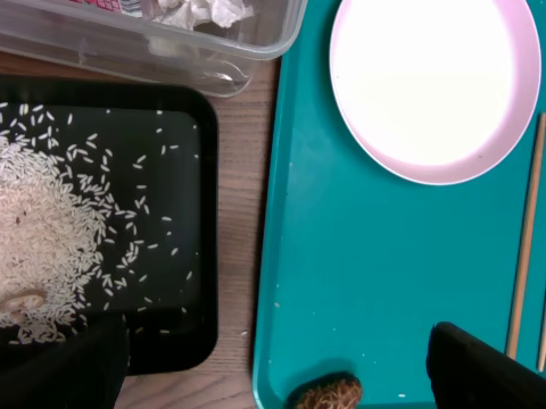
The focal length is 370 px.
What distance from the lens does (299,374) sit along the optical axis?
302 mm

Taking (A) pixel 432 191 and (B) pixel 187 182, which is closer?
(B) pixel 187 182

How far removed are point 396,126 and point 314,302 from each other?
159 mm

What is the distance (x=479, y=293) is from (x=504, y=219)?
72 millimetres

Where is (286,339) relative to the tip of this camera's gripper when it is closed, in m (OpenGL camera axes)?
(0.010, -0.075, -0.202)

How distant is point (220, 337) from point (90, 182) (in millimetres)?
150

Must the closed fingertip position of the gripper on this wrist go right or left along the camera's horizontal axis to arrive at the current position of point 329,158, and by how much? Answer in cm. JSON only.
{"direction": "right", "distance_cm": 4.4}

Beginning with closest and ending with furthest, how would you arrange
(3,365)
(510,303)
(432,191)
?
(3,365), (432,191), (510,303)

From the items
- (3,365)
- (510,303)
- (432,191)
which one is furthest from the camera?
(510,303)

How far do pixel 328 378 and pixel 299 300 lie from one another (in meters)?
0.074

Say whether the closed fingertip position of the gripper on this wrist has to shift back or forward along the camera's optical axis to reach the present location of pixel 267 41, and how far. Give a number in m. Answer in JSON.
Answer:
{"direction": "forward", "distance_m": 0.103}

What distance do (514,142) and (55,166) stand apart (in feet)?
1.170

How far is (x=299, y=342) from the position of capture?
300 millimetres

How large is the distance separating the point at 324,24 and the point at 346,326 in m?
0.244

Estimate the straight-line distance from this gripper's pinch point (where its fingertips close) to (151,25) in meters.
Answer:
0.145

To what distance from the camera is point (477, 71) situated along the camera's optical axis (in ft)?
1.023

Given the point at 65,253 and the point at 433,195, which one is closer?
the point at 65,253

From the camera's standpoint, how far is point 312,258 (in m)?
0.297

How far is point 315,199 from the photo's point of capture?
294 mm

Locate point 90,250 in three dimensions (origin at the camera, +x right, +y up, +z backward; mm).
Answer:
(-128, -32, -260)

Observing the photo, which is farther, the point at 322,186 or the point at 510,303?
the point at 510,303

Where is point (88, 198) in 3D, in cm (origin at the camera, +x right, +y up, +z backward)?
(-12.8, 0.4, -25.8)

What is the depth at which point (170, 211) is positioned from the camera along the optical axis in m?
0.271

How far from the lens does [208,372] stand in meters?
0.289

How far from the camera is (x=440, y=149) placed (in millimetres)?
310

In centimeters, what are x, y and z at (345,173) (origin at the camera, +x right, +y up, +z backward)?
(5.8, 2.5, -29.8)

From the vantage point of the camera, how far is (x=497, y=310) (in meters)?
0.338
